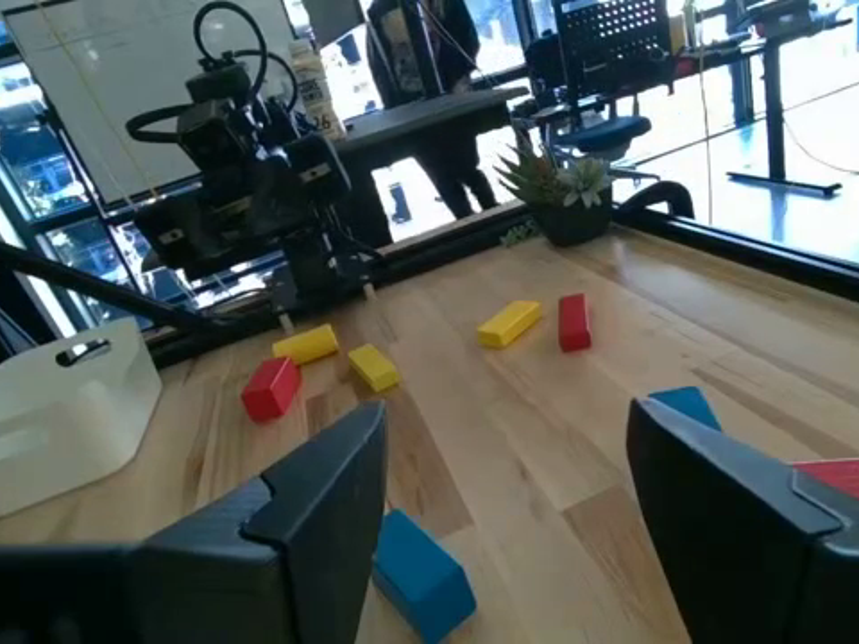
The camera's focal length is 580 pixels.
Q: To push the red block at pixel (272, 387) aside, should the gripper travel along the left or right part of the frame?
A: left
Q: If tape were laid horizontally from the left edge of the picture, which would it reach only using more tape, the yellow block at pixel (498, 331) or the red block at pixel (272, 387)?
A: the yellow block
Q: If the robot must leave behind whichever item appears nearer the bottom of the photo, which of the blue block at pixel (419, 575) or the yellow block at pixel (498, 331) does it take?
A: the yellow block
Q: In a depth map coloured red for near and blue for far, would the yellow block at pixel (498, 331) be redder than the blue block at pixel (419, 575)?
A: no
Q: If you read the image row by row starting at the top edge, which of the blue block at pixel (419, 575) or the yellow block at pixel (498, 331) comes up first?
A: the yellow block
Q: If someone said the blue block at pixel (419, 575) is nearer the camera than the yellow block at pixel (498, 331), would they be right or wrong?
A: right
